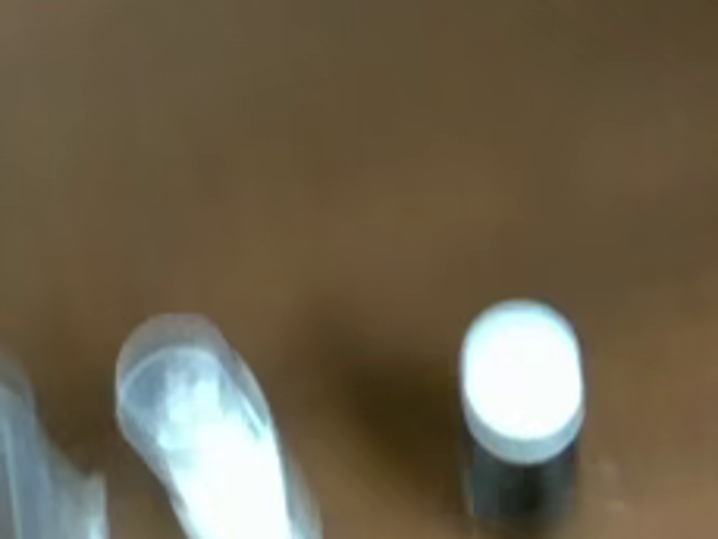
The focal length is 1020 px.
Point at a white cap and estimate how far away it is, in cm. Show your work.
Pixel: (518, 352)
Opposite edges: (522, 302), (522, 462)
Apparent size = 462 - 302 = 160 px
Real size ≈ 4.2 cm
Distance from the camera = focal length · real size / apparent size = 1020 · 4.2 / 160 = 26.8 cm
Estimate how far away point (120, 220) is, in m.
0.456
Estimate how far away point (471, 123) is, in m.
0.436
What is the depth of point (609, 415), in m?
0.362
